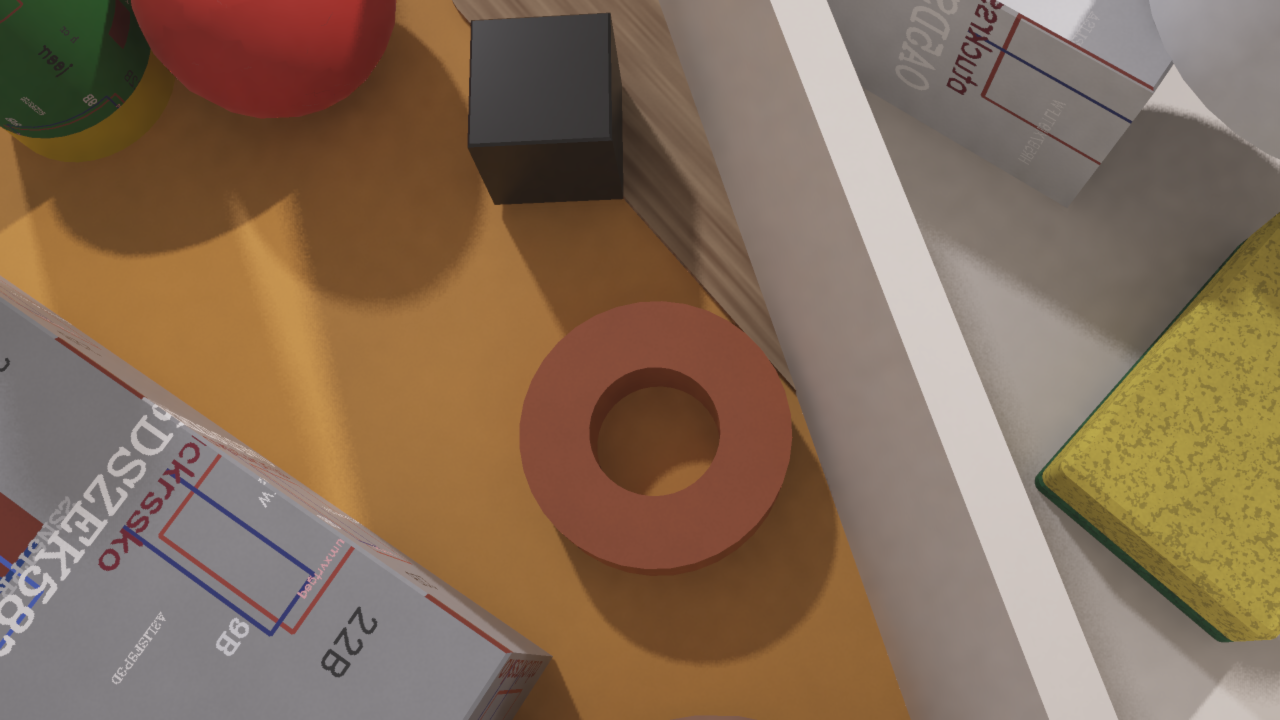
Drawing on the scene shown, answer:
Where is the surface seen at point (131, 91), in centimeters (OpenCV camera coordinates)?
(-14.2, -7.5, 30.6)

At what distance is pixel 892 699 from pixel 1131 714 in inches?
2.16

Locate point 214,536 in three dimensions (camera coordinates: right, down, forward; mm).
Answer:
(-88, 36, 226)

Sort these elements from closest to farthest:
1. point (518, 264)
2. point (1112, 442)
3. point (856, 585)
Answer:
point (1112, 442) → point (856, 585) → point (518, 264)

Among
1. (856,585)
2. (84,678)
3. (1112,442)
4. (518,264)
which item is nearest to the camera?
(84,678)

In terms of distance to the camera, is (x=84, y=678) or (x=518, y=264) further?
(x=518, y=264)

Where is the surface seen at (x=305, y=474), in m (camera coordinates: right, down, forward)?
(-0.088, 0.030, 0.289)

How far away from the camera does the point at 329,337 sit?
0.981 ft

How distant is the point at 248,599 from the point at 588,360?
96 millimetres

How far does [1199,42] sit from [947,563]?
12.7cm

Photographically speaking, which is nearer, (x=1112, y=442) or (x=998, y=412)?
(x=1112, y=442)

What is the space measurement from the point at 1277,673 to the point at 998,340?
10.0 cm

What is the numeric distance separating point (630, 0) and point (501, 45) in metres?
0.059

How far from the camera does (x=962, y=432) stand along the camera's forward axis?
16.0cm

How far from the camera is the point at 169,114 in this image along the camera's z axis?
321mm

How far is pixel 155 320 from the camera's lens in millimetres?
304

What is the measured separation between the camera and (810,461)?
28.1 centimetres

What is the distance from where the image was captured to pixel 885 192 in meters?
0.171

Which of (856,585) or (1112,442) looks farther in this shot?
(856,585)

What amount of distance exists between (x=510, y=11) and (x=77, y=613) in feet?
0.647

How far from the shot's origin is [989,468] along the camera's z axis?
15.8cm

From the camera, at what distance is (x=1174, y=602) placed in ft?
0.853

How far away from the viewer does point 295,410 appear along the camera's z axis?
0.964 ft
